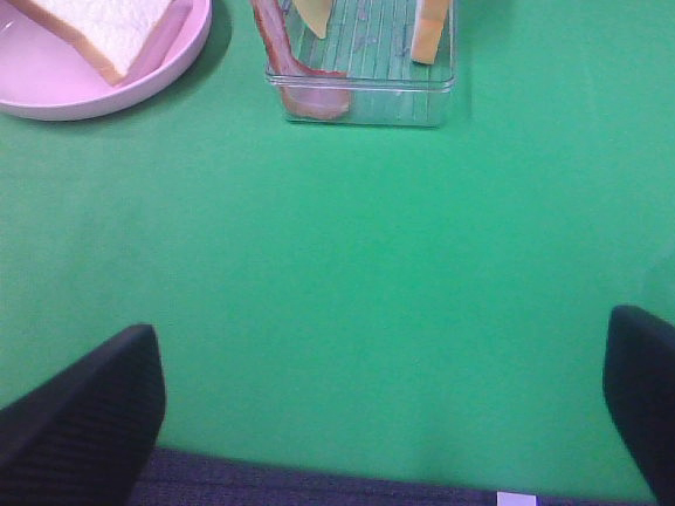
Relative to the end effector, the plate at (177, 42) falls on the left.
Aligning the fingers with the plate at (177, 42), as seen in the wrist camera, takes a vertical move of 2.3 cm up.
